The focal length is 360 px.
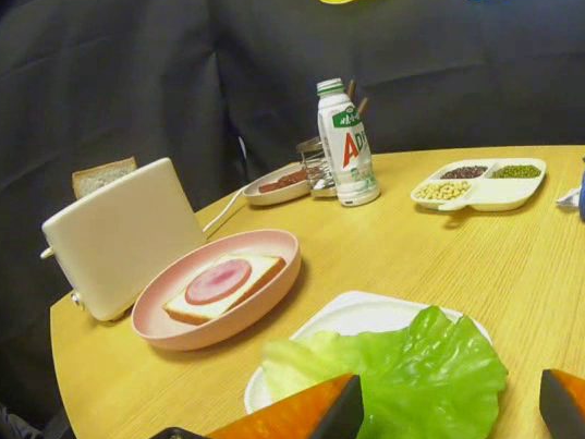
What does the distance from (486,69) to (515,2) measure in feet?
0.666

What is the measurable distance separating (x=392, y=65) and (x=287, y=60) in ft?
1.372

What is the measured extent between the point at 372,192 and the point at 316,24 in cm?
80.9

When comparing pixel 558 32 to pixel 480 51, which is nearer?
pixel 558 32

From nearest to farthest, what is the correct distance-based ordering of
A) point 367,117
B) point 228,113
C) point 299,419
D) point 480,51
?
point 299,419, point 480,51, point 367,117, point 228,113

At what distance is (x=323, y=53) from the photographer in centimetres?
99.1

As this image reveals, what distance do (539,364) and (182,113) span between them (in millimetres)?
1139

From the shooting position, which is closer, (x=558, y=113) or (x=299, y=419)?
(x=299, y=419)

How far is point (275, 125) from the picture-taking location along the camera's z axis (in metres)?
1.192

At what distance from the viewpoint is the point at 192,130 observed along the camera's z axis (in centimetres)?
107.7

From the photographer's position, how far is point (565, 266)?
212mm

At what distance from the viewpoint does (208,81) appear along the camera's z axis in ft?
3.558

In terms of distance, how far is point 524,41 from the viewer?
21.39 inches

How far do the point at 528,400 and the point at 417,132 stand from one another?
0.782m

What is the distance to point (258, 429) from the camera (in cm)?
10.6

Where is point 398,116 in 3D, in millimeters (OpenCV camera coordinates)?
(247, -301, 839)

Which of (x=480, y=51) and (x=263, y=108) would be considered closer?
(x=480, y=51)

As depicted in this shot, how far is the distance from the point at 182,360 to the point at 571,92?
785 mm

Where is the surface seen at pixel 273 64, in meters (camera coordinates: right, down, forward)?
(-0.116, -0.586, 1.127)

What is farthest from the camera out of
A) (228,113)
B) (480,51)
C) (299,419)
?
(228,113)

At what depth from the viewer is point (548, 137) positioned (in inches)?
21.79

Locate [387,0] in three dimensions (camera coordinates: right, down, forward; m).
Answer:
(0.172, -0.688, 0.790)

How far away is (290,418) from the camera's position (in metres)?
0.113
